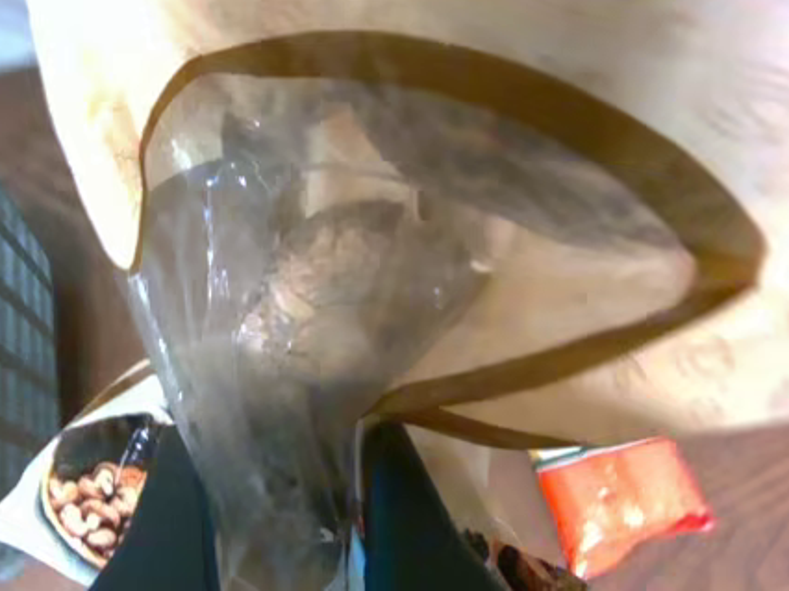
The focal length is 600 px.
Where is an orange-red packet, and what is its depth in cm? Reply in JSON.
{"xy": [623, 495], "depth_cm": 35.5}
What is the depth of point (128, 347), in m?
0.426
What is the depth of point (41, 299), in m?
0.376
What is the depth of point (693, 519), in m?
0.352
